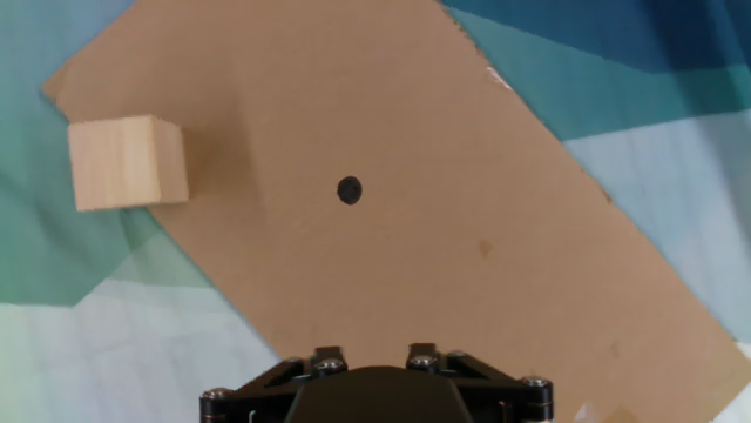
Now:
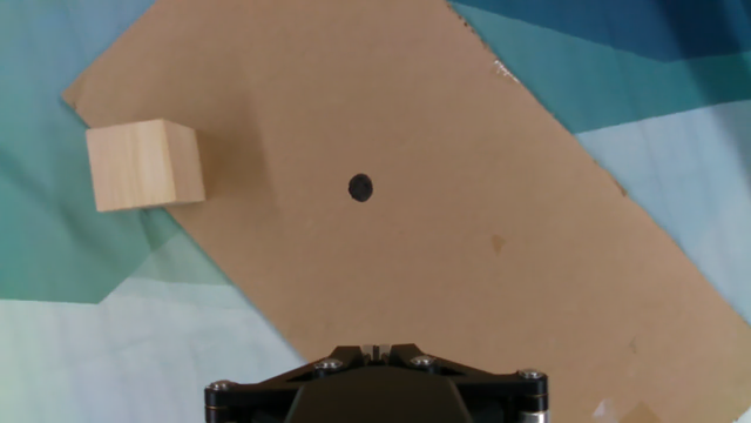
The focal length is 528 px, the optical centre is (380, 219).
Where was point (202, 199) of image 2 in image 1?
[186, 199]
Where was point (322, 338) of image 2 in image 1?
[304, 342]
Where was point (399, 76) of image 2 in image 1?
[390, 80]
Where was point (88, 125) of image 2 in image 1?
[69, 120]
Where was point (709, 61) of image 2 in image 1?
[694, 74]
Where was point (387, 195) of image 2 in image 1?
[376, 198]
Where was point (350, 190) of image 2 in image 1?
[338, 193]
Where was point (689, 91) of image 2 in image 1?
[675, 102]
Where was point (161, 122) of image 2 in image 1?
[148, 119]
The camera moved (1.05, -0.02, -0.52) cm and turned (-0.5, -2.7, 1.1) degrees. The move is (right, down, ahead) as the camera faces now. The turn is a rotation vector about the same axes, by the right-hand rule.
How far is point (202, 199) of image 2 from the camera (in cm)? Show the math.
In image 1: (186, 199)
Lens distortion: small
Without the rotation = (186, 199) rotated by (0.5, 2.7, -1.1) degrees = (213, 198)
Parallax in x = 213 - 202 = 11 px
Pixels from centre = 213 - 380 = -167 px
Depth = (focal length * move right - pixels from centre * move ahead) / parallax = (528 * 1.05 - (-167) * (-0.52)) / 11 = (554.4 - 86.84) / 11 = 467.56 / 11 = 42.5 cm
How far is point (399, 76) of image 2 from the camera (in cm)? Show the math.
In image 1: (390, 80)
Lens distortion: small
Without the rotation = (390, 80) rotated by (0.5, 2.7, -1.1) degrees = (412, 74)
Parallax in x = 412 - 399 = 13 px
Pixels from centre = 412 - 380 = 32 px
Depth = (focal length * move right - pixels from centre * move ahead) / parallax = (528 * 1.05 - 32 * (-0.52)) / 13 = (554.4 - (-16.64)) / 13 = 571.04 / 13 = 43.9 cm
